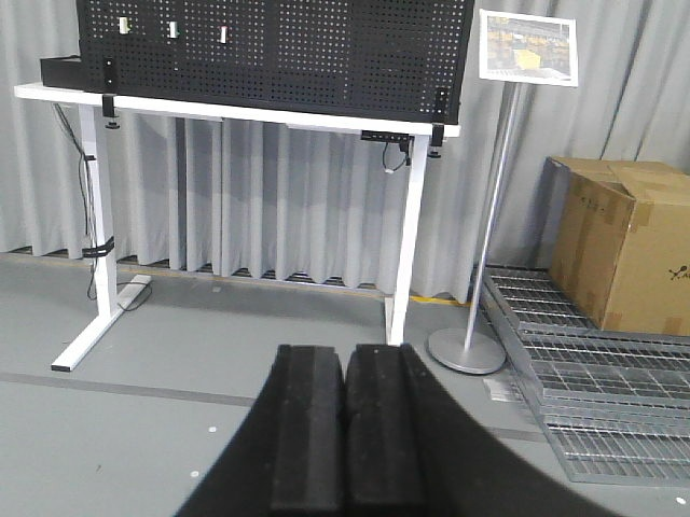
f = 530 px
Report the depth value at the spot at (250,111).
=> roughly 4.6 feet
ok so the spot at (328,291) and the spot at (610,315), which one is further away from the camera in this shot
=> the spot at (328,291)
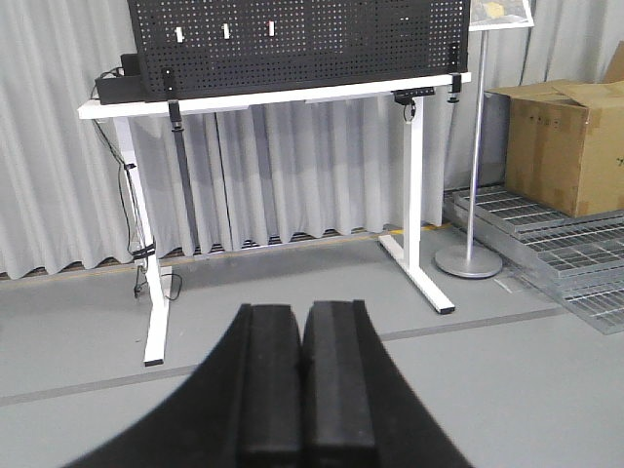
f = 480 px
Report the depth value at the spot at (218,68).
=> roughly 4.5 feet
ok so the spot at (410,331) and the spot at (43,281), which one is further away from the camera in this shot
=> the spot at (43,281)
